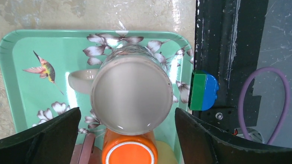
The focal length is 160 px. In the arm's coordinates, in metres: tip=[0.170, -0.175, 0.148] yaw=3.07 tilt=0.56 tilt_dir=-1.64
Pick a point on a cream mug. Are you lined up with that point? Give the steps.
Cream mug: pixel (132, 88)
Where the gripper would land: (127, 112)
Gap right in the image ≈ 0.004 m
Gap up in the image ≈ 0.023 m
Image right, in the arm's axes = (cos(yaw), sin(yaw)) = (cos(3.07), sin(3.07)) = (-0.997, 0.072)
Image up, in the arm's axes = (-sin(yaw), cos(yaw)) = (-0.072, -0.997)
Move = gap right × image right + gap up × image up = 0.004 × (-0.997, 0.072) + 0.023 × (-0.072, -0.997) = (-0.006, -0.023) m
Goal = tip + move = (0.170, -0.175) + (-0.006, -0.023) = (0.164, -0.198) m
Distance to move = √((-0.006)² + (-0.023)²) = 0.024 m
Lined up (within 0.02 m)? 0.024 ≥ 0.02, so no
